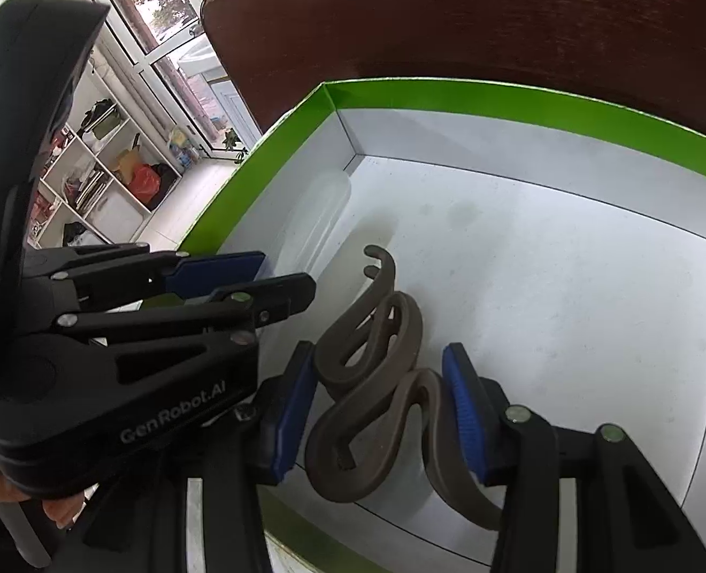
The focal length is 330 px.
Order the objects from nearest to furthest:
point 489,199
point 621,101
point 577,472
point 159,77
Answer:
point 577,472
point 621,101
point 489,199
point 159,77

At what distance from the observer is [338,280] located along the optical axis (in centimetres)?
19.2

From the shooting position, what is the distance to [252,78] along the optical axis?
250 mm

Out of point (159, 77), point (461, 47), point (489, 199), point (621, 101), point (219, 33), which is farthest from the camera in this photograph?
point (159, 77)

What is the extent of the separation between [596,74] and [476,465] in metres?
0.173

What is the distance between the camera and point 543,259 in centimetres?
15.1

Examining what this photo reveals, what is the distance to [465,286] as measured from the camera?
16.1 cm

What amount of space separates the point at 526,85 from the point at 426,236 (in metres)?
0.106

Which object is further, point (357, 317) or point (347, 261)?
point (347, 261)

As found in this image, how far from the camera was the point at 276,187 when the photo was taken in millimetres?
197

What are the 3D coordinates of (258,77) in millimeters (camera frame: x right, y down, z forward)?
(-91, -187, 245)

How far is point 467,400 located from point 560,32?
163 mm

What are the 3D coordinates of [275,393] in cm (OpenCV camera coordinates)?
(-2.2, 3.0, 8.8)

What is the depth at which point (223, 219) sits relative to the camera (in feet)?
0.571

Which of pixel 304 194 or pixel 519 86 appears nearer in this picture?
pixel 519 86

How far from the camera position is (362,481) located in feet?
0.300

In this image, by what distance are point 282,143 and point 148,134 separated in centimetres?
213.8

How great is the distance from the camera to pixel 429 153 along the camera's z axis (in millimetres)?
204

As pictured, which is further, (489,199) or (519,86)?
(489,199)

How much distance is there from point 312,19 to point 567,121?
17.3 centimetres

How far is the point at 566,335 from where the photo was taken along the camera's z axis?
5.09 inches

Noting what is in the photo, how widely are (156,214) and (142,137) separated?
52.1 cm

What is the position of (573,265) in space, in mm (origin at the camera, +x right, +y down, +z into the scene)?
(114, -9, 142)
